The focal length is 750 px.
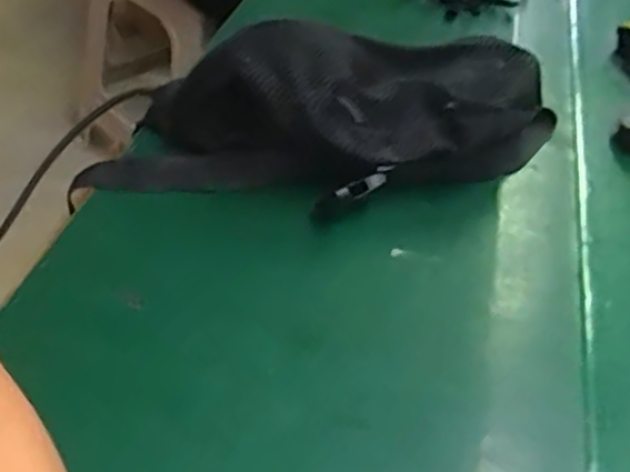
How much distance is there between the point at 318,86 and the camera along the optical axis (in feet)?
1.46

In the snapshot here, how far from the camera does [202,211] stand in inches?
18.31

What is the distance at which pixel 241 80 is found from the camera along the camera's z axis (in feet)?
1.48

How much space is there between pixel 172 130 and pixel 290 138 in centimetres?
10.7

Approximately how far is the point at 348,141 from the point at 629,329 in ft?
0.65

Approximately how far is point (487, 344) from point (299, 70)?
19.2 centimetres

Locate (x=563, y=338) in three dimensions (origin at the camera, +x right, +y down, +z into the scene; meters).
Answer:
(0.139, 0.057, 0.436)

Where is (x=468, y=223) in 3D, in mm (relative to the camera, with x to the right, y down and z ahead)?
(96, -8, 482)

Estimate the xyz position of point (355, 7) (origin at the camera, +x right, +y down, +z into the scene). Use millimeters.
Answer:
(42, -239, 776)

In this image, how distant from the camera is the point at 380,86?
0.47m

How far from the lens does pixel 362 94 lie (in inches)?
18.05

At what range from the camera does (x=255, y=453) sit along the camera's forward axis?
1.145 ft

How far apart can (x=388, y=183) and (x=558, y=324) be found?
0.415ft

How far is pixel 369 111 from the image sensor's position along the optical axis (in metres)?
0.46

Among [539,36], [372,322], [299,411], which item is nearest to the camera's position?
[299,411]

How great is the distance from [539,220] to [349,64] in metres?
0.16

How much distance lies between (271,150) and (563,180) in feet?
0.70

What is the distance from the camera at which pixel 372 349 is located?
0.41 m

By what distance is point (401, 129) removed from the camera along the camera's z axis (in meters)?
0.47

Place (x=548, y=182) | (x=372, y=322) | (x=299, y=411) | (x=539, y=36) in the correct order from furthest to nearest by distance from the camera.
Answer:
(x=539, y=36), (x=548, y=182), (x=372, y=322), (x=299, y=411)

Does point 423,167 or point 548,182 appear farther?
point 548,182

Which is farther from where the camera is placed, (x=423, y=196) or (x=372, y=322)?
(x=423, y=196)
